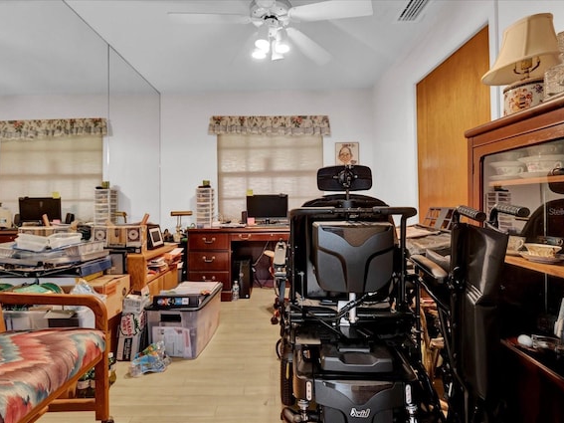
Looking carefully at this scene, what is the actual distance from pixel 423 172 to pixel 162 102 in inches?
134

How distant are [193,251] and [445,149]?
2735mm

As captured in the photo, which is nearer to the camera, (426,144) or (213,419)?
(213,419)

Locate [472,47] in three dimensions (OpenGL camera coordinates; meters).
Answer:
(1.32, 1.14, -2.26)

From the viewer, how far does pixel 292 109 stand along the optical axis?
432cm

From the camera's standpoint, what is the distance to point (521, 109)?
1230mm

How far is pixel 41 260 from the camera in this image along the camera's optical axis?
1842 mm

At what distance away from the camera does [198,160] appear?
4281 mm

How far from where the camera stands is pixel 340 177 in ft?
5.55

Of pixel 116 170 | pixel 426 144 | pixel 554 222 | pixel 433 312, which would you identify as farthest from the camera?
pixel 116 170

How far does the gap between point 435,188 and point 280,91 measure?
2453mm

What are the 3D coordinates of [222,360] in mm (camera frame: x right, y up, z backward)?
(-414, -1025, -2160)

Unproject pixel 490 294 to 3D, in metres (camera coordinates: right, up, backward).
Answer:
(0.54, -0.21, -0.84)

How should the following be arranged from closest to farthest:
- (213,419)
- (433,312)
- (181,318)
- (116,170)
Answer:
(213,419), (433,312), (181,318), (116,170)

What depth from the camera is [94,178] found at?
3137mm

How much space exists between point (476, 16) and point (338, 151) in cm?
230

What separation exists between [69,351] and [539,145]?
181cm

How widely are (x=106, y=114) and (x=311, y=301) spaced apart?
293 cm

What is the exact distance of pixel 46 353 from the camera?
3.58 ft

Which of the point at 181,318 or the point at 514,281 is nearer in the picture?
the point at 514,281

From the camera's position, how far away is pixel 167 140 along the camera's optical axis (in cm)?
427

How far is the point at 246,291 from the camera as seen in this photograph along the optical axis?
373 centimetres

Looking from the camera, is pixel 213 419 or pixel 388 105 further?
pixel 388 105
